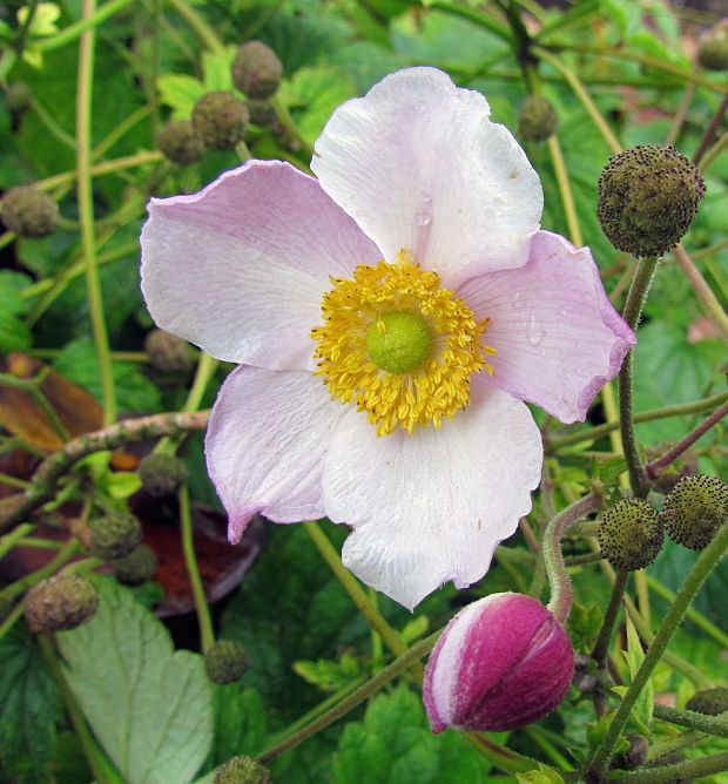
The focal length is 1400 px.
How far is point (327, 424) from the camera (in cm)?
18.7
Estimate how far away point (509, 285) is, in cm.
17.2
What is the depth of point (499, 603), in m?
0.15
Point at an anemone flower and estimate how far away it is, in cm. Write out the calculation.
Pixel: (385, 331)
Edges: (348, 106), (432, 589)
Span in pixels = √((432 − 348)² + (589 − 106)²) = 490 px
Real span ≈ 6.2 cm
Distance = focal length × real span / span in pixels = 1400 × 6.2 / 490 = 17.7 cm
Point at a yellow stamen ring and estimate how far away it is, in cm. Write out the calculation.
Pixel: (408, 350)
Edges: (332, 284), (466, 404)
Span in pixels = √((466 − 332)² + (404 − 284)²) = 180 px
Real span ≈ 2.4 cm
Distance = focal length × real span / span in pixels = 1400 × 2.4 / 180 = 18.7 cm
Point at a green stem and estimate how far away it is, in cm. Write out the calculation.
Pixel: (626, 373)
Edges: (633, 491), (642, 258)
Span in pixels = √((642 − 633)² + (491 − 258)²) = 233 px
Real span ≈ 2.7 cm
Distance = focal length × real span / span in pixels = 1400 × 2.7 / 233 = 16.2 cm
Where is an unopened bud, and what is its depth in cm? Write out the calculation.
Pixel: (498, 666)
Edges: (427, 711), (560, 624)
Span in pixels = √((560 − 427)² + (711 − 624)²) = 159 px
Real span ≈ 1.7 cm
Distance = focal length × real span / span in pixels = 1400 × 1.7 / 159 = 15.0 cm
